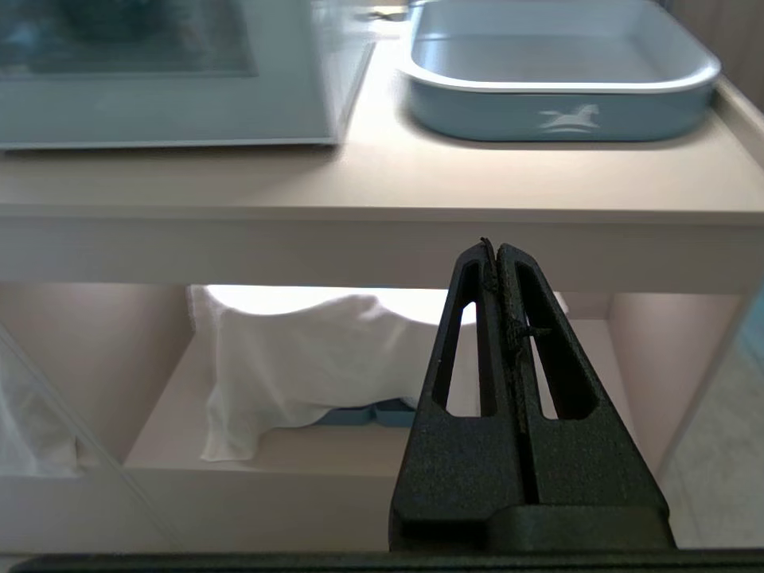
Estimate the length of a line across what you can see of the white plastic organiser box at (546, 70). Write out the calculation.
True span ≈ 32.5 cm
Edges: (403, 70), (719, 70)
Span in pixels = 719 - 403 = 316 px
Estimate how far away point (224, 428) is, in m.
0.819
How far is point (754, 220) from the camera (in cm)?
45.1
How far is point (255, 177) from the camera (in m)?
0.485
